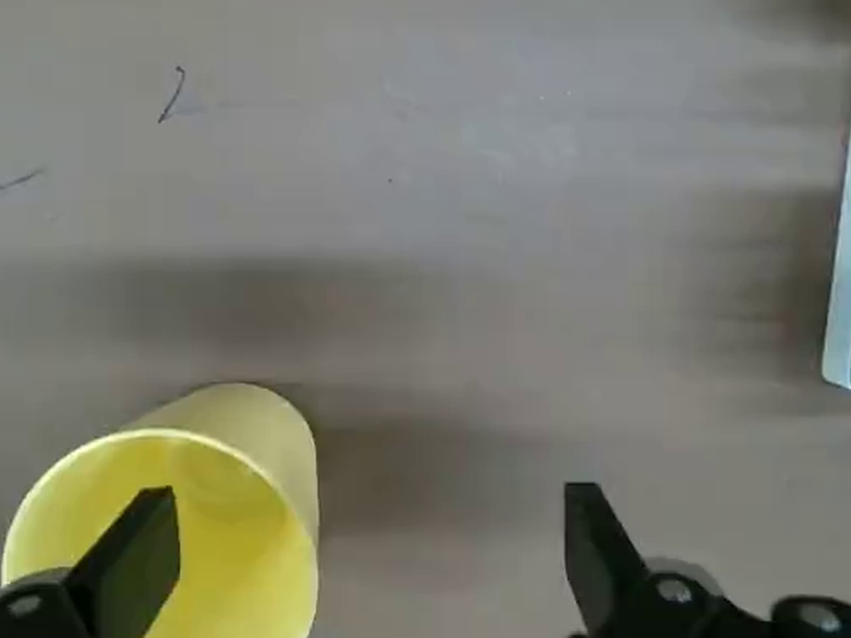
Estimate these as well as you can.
Q1. where's the yellow IKEA cup @ (x=238, y=560) from the tool tip, lateral vertical and depth
1: left 0.05 m, down 0.05 m, forward 0.05 m
2: right 0.05 m, up 0.05 m, forward 0.05 m
3: left 0.05 m, up 0.05 m, forward 0.05 m
4: right 0.05 m, down 0.05 m, forward 0.05 m
A1. 1

